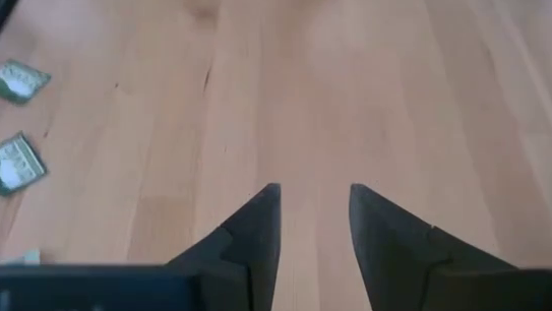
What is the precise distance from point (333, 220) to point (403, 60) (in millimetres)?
187

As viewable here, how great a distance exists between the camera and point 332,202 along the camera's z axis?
10.51 inches

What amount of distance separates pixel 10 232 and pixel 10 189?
0.118 feet

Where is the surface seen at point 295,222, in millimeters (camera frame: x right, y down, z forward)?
(15, 52, 260)

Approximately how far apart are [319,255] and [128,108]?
0.713 feet

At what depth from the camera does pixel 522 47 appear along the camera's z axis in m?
0.343

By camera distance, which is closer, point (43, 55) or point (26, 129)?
point (26, 129)

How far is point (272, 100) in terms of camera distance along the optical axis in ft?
1.027

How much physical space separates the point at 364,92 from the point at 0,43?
0.384 meters

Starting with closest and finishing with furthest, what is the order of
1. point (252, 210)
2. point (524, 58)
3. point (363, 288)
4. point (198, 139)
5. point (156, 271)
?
point (156, 271)
point (252, 210)
point (363, 288)
point (198, 139)
point (524, 58)

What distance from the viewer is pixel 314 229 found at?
0.257 metres

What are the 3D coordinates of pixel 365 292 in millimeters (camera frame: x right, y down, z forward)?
(64, 98, 236)

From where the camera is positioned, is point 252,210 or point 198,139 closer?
point 252,210

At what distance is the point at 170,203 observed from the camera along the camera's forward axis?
0.267 metres

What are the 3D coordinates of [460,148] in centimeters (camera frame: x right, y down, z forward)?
(16.3, -0.6, 28.9)

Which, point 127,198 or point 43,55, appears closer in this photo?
point 127,198

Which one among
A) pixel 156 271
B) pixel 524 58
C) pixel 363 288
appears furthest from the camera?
pixel 524 58

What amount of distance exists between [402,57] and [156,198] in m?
0.274

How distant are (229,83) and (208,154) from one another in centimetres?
7.9

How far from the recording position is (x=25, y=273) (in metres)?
0.035

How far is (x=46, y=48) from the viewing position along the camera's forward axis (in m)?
0.345

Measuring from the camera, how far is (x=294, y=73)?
0.328 m

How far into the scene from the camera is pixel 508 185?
0.272 m
